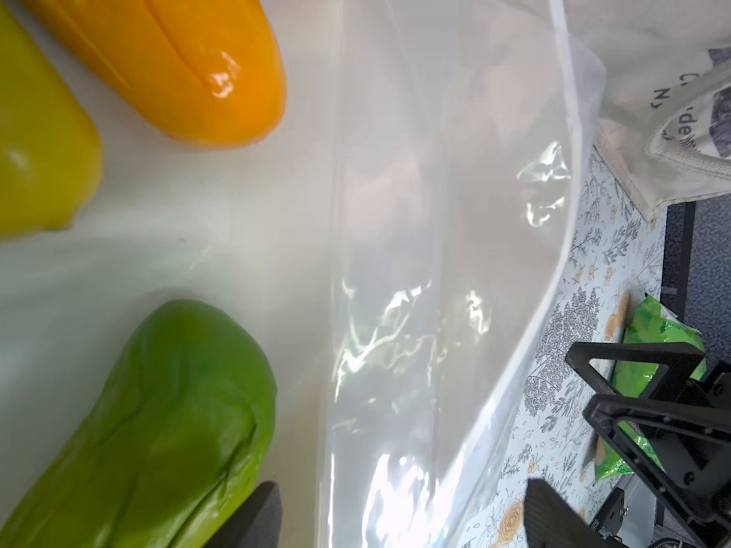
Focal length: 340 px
**How far is the green fruit at (x=142, y=438) displaced sideways from the gripper fingers? (Unit: cm)**
6.8 cm left

**Where does the green fruit at (x=142, y=438) lie vertically with respect to the gripper's line of approach, according to the wrist camera? (Unit: cm)**
1.7 cm up

